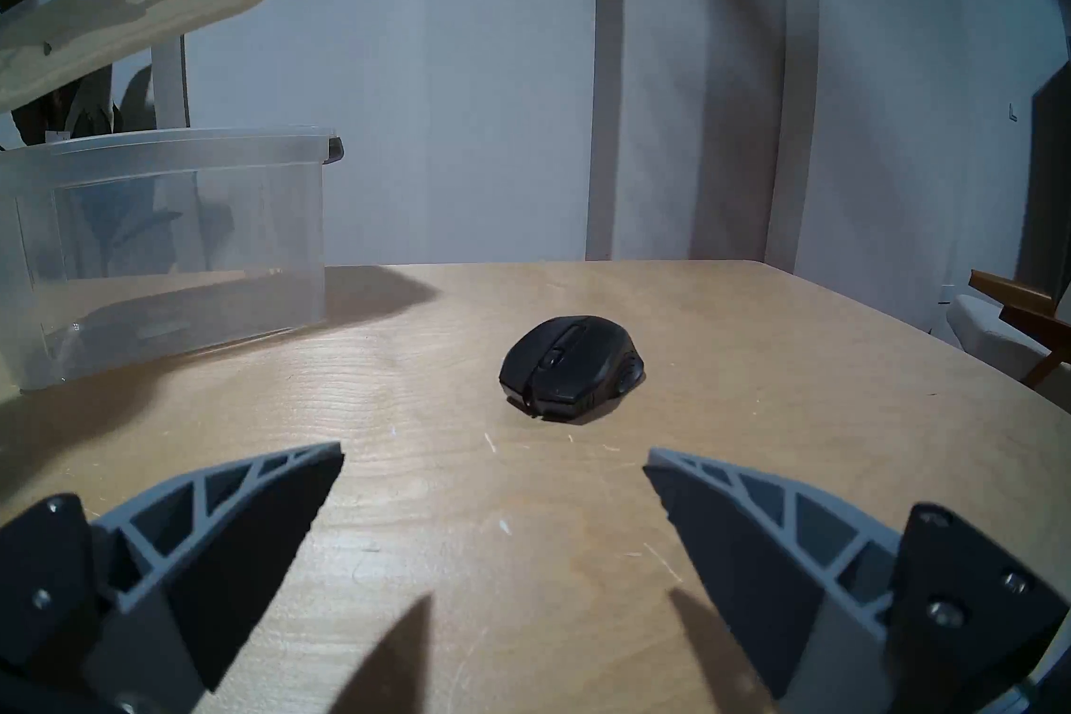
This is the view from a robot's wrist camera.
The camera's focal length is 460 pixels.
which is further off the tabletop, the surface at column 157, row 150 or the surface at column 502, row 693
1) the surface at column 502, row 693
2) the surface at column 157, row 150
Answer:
2) the surface at column 157, row 150
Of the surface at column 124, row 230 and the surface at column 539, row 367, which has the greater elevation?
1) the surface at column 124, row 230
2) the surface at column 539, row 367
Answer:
1) the surface at column 124, row 230
